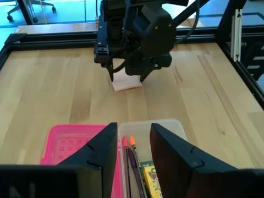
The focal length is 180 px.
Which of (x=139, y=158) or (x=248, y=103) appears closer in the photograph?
(x=139, y=158)

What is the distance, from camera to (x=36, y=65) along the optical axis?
542 mm

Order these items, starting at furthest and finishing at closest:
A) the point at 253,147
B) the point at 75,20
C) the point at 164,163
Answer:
1. the point at 75,20
2. the point at 253,147
3. the point at 164,163

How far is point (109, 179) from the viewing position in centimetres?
7.5

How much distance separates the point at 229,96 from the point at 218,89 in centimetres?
3.0

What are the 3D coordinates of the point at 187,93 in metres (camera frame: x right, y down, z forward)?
(0.145, -0.015, 0.486)

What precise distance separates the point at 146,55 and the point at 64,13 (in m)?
2.570

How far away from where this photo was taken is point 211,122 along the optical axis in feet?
1.399

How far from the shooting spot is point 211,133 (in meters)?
0.408

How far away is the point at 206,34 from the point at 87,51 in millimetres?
425

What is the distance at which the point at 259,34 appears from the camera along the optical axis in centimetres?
63.5

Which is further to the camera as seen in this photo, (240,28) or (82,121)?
(240,28)

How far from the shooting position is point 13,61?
1.814 ft

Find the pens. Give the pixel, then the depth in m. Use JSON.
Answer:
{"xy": [132, 159], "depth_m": 0.348}

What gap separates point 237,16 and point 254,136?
37.8 cm

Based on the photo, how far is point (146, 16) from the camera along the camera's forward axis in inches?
12.30

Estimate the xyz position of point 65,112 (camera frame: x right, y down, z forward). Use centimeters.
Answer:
(-16.6, 3.3, 43.0)

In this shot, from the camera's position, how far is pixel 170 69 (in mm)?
545
